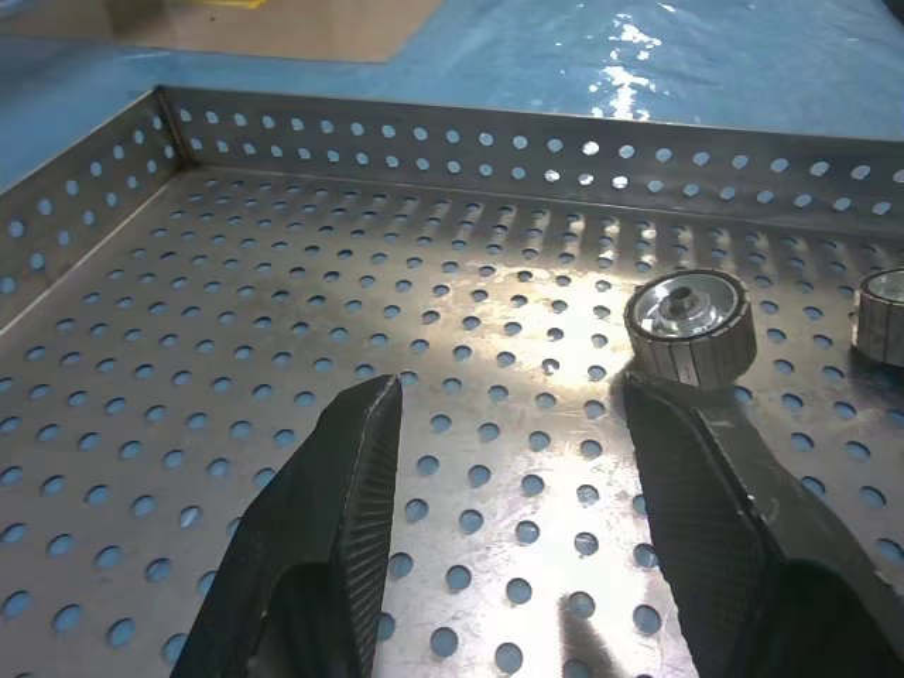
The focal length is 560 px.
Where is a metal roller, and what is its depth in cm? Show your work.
Location: (688, 318)
Endpoints: (632, 338), (752, 321)
Apparent size = sqrt((752 - 632)**2 + (338 - 321)**2) = 121 px
Actual size ~ 3.3 cm
Depth = focal length * actual size / apparent size = 560 * 3.3 / 121 = 15.3 cm
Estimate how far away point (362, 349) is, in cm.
19.0
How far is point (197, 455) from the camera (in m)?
0.161
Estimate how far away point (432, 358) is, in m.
0.186
